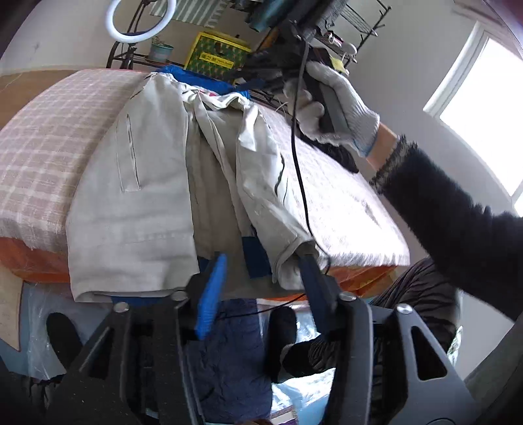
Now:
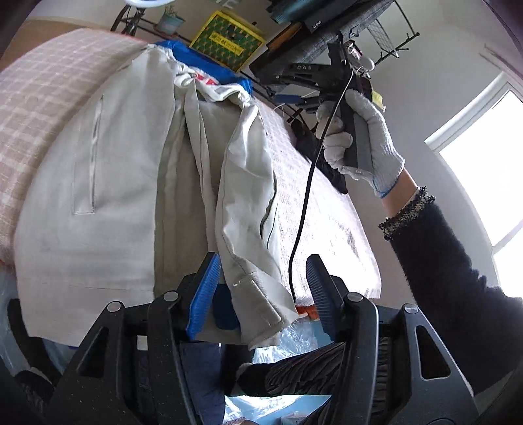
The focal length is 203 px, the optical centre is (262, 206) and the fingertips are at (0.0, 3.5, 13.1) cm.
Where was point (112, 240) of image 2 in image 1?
[157, 205]
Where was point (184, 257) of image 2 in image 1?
[216, 217]
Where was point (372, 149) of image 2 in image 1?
[344, 112]
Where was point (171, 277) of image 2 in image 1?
[207, 232]
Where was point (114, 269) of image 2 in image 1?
[160, 224]
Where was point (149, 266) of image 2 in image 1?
[189, 220]
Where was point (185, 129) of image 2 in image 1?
[200, 132]
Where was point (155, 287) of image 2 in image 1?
[195, 237]
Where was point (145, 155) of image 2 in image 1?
[173, 151]
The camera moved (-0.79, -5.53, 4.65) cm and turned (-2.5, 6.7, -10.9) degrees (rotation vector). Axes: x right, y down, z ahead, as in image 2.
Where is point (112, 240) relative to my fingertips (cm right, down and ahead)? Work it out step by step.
Match in image 1: (157, 205)
Lens distortion: too large to triangulate
Depth ≈ 12.0 cm
Right of the camera ≈ -11.2 cm
Down from the camera ≈ 2.5 cm
From the fingertips = (right, down, depth) - fingertips = (-11.2, 2.5, 12.0) - (0.0, 3.5, 13.1) = (-11.2, -1.0, -1.1) cm
If I closed now, would that point be between the fingertips? no
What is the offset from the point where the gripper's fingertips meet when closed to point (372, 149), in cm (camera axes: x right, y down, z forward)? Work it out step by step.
Match in image 1: (344, 112)
Lens distortion: too large to triangulate
Depth ≈ 21.5 cm
Right of the camera ≈ 13.5 cm
Down from the camera ≈ -7.0 cm
From the fingertips = (right, down, depth) - fingertips = (13.5, -7.0, 21.5) - (0.0, 3.5, 13.1) = (13.5, -10.5, 8.4) cm
If I closed now, would that point be between the fingertips? no
